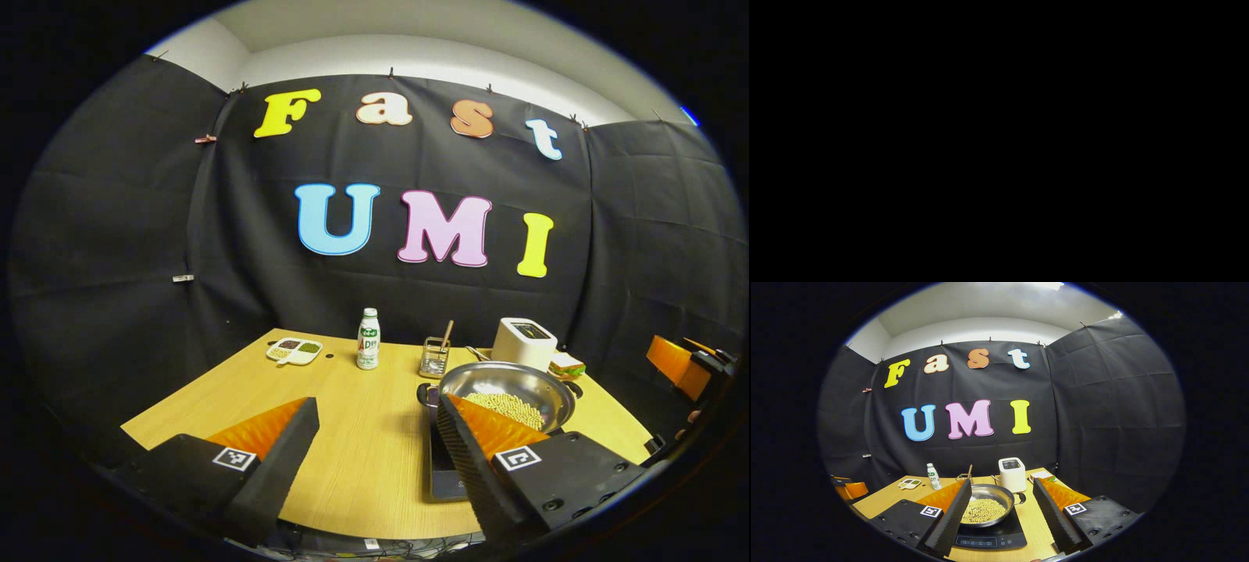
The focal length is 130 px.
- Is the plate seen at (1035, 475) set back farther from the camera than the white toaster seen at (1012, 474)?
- yes
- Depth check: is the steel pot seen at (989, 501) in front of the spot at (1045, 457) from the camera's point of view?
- yes
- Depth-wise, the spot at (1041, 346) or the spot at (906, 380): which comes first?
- the spot at (906, 380)
